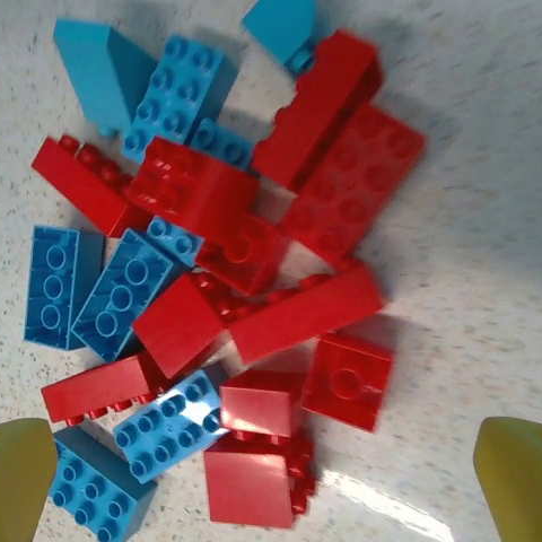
Question: Which half of the picture (right or left) would you mask so that the light blue brick near (66, 265) stays visible?
Answer: right

Question: From the camera's perspective, should a hand pushing the light blue brick near (66, 265) sideways toward the gripper start on its right or left side?
Answer: left

